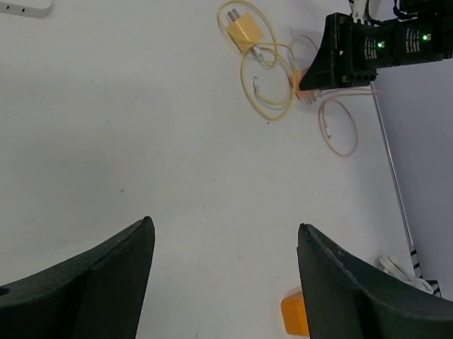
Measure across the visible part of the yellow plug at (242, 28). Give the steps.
True size ≈ 4.3 cm
Opposite edges: (230, 37), (254, 20)
Apparent size = √((254 - 230)² + (37 - 20)²) = 29 px
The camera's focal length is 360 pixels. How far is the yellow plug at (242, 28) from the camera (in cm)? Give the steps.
Distance from the camera = focal length × true size / apparent size = 360 × 4.3 / 29 = 53.4 cm
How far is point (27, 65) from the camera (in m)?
0.340
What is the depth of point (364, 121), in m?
0.747
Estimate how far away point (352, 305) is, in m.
0.078
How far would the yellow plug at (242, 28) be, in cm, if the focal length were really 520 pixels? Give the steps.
Distance from the camera = focal length × true size / apparent size = 520 × 4.3 / 29 = 77.1 cm
